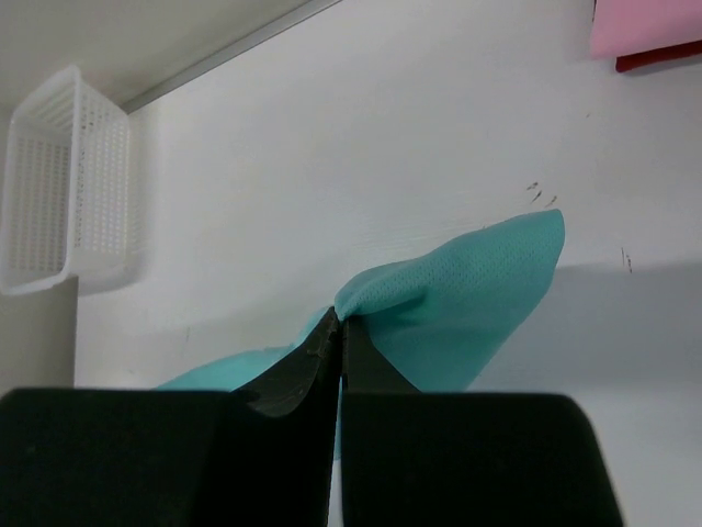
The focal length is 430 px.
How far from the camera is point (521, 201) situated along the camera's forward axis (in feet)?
1.294

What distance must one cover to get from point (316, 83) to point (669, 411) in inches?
19.48

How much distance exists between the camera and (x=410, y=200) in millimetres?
453

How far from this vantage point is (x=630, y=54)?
1.057ft

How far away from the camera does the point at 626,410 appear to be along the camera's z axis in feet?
1.097

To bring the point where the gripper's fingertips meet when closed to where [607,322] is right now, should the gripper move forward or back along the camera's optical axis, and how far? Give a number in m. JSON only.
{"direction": "forward", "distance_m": 0.199}

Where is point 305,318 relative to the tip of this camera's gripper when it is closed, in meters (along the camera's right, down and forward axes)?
(-0.059, 0.050, 0.360)

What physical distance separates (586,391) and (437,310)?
0.264m

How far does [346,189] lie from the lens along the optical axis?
499 mm

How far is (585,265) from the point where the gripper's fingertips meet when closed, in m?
0.288

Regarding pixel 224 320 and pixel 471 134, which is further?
pixel 224 320

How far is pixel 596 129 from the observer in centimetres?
36.8

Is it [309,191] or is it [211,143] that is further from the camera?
[211,143]

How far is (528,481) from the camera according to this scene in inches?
1.18

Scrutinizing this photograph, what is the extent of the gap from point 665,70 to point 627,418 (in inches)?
11.06

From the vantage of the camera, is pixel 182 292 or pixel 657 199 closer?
pixel 657 199

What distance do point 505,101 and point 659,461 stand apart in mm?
329

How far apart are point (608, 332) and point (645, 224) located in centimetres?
9.1

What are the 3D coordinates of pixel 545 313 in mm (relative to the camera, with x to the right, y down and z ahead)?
(161, 46, 373)

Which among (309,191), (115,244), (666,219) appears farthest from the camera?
(115,244)

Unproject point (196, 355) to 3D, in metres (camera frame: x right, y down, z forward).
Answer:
(-0.230, 0.133, 0.601)

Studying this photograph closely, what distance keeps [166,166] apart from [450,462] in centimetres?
75.1

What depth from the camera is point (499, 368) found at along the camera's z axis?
388 mm

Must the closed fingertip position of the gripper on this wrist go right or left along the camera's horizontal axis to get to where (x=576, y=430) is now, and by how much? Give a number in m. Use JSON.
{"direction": "right", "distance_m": 0.022}

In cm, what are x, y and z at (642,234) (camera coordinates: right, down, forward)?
(22.6, -2.1, 34.2)

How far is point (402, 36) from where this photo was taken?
0.483 metres

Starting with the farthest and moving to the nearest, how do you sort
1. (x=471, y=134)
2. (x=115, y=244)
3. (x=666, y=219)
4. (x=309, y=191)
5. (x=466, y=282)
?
(x=115, y=244) → (x=309, y=191) → (x=471, y=134) → (x=666, y=219) → (x=466, y=282)
